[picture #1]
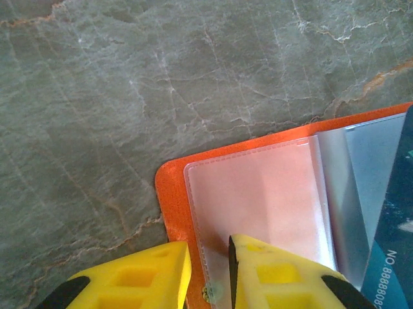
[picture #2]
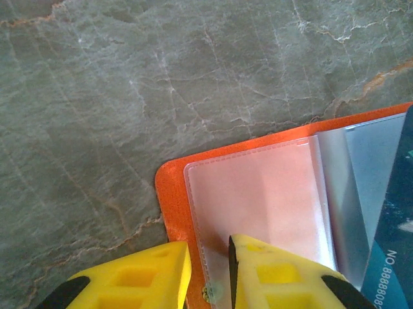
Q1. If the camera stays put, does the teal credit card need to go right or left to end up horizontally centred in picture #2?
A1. left

